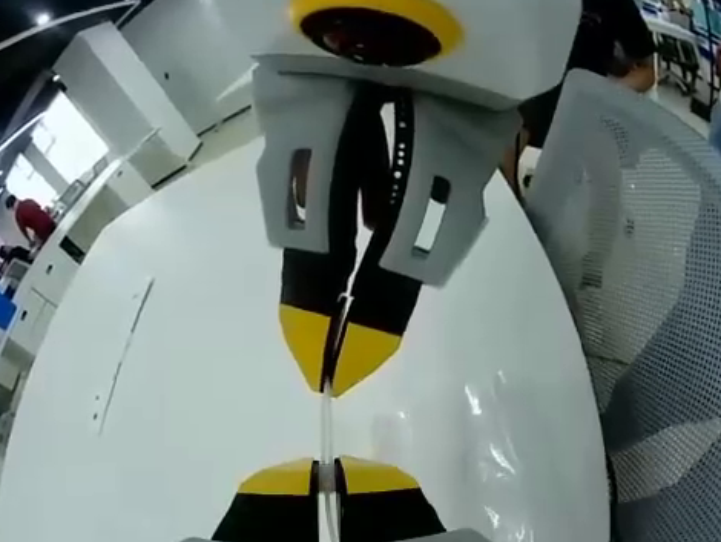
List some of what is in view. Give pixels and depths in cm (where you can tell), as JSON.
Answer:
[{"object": "thin flat strip", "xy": [123, 353], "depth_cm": 40.5}, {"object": "clear plastic zip bag", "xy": [496, 415]}, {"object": "grey mesh chair", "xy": [680, 323]}, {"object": "white table", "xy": [174, 446], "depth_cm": 27.2}]

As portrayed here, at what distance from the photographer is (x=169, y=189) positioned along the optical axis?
81.6cm

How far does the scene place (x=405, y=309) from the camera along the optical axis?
11.8 cm

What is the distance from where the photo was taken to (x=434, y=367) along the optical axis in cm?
25.1

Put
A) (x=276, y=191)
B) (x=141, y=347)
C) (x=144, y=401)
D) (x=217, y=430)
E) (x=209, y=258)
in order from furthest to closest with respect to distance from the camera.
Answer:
(x=209, y=258) > (x=141, y=347) > (x=144, y=401) > (x=217, y=430) > (x=276, y=191)

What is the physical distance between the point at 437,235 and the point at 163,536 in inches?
14.39

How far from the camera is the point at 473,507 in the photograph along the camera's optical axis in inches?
6.65

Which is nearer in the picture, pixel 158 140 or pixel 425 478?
pixel 425 478

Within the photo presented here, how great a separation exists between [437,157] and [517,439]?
20.1 cm

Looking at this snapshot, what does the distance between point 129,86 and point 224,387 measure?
13.618ft

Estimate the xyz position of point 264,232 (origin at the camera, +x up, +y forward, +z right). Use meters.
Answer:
(0.059, 0.463, -0.140)

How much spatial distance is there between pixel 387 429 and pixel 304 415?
0.076 metres

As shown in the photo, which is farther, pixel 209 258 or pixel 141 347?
pixel 209 258

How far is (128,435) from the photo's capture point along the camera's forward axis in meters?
0.297

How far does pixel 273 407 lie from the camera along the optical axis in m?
0.272

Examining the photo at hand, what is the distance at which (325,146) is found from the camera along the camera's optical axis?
95 millimetres

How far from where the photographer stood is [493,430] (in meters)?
0.201

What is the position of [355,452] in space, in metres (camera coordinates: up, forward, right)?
(-0.139, 0.224, -0.001)
